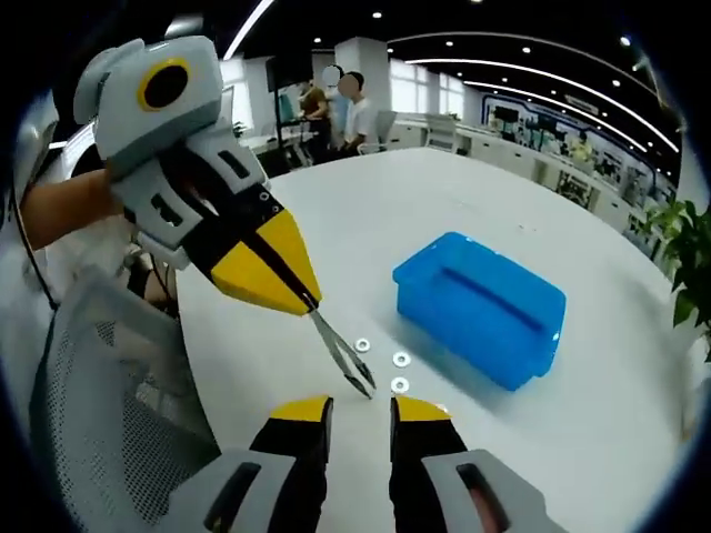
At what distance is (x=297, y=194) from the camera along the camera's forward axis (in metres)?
0.539

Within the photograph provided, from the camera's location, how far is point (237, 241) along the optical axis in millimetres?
95

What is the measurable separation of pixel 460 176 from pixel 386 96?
3753 mm

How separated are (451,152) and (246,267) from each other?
287.5 centimetres

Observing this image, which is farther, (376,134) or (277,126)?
(376,134)

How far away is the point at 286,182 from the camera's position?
63.6cm

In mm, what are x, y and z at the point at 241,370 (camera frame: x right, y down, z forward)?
(-117, 89, 203)

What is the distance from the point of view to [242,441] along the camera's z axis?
14.8 centimetres

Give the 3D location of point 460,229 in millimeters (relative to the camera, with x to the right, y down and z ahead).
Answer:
(184, -95, 389)

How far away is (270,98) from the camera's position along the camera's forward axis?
2823 millimetres

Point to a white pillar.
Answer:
(358, 61)

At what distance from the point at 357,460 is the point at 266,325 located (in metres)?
0.170

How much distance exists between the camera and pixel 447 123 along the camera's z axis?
2095 mm

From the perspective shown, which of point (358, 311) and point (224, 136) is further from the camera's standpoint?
point (358, 311)

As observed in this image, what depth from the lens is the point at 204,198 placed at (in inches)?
4.01

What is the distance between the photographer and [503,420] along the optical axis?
0.153m

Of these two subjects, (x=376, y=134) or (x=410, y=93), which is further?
(x=410, y=93)

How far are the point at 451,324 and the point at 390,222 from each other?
26.0cm
